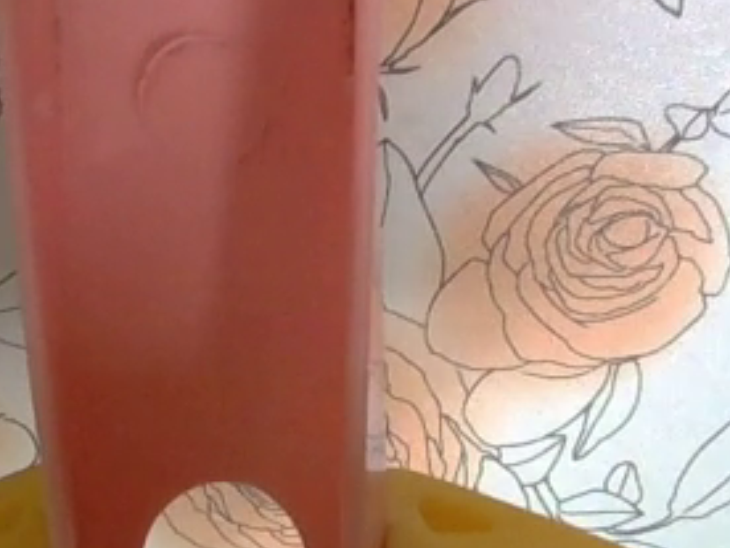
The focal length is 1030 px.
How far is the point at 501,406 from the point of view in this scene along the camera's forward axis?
0.414ft

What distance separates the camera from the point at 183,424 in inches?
3.03

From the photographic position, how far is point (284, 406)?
7.8cm

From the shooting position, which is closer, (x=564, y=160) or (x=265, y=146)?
(x=265, y=146)

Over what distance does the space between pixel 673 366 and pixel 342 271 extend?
0.064 m

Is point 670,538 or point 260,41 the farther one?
point 670,538

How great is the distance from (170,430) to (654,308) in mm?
65

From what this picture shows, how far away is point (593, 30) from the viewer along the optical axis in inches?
4.27

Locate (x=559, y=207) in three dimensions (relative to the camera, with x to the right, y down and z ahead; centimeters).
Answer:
(2.1, -0.7, 11.7)

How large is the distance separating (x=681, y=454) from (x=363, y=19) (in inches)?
3.23

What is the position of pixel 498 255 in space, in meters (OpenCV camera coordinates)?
(0.014, -0.002, 0.118)

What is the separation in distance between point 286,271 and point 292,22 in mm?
18

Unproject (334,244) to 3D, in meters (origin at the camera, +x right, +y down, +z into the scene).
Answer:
(-0.002, -0.002, 0.073)

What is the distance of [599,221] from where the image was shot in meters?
0.117

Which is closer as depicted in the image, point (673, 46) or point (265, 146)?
point (265, 146)

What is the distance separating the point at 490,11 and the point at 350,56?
1.70 inches

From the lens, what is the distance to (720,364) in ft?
0.413

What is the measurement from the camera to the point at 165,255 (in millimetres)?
72

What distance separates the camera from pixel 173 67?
6.8 cm

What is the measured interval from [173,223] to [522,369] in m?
0.063

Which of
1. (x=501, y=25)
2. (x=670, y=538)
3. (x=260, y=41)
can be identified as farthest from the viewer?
(x=670, y=538)

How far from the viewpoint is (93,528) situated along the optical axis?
76 mm

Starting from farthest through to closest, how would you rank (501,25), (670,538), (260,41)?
(670,538) → (501,25) → (260,41)
